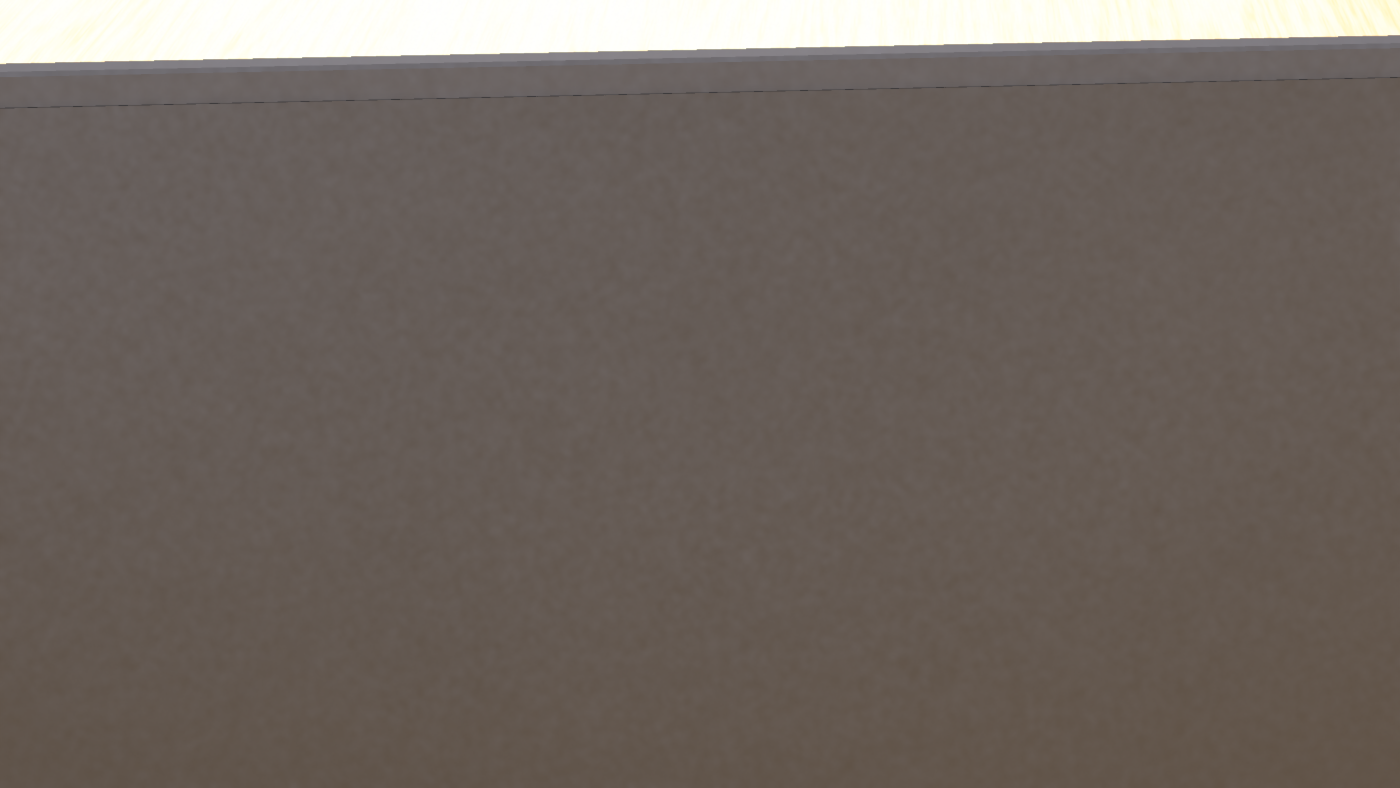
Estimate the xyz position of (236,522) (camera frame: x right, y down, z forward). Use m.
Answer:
(-0.125, 0.035, 0.709)

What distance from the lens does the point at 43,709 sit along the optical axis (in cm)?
72.9

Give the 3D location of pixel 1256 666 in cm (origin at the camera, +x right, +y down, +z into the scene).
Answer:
(16.2, 8.0, 76.8)

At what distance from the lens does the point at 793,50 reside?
669mm

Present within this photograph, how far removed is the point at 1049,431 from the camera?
723mm

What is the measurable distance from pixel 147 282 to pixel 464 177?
0.281 feet

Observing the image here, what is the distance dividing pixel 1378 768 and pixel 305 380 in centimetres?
34.3

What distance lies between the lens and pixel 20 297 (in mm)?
672

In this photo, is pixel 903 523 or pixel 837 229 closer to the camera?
pixel 837 229

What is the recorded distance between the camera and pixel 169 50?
204.0 centimetres

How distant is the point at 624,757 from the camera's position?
2.488ft

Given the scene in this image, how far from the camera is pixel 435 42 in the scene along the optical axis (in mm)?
2067

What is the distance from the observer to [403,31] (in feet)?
6.851

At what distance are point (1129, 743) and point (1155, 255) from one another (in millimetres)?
158

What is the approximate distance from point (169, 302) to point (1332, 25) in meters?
1.628

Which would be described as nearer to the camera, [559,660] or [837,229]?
[837,229]

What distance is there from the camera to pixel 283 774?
74.8cm

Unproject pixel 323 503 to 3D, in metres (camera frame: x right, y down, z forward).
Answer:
(-0.101, 0.030, 0.709)

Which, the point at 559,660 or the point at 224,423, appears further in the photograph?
the point at 559,660

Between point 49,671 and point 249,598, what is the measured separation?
5.9cm

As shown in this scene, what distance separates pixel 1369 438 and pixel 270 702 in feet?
1.037
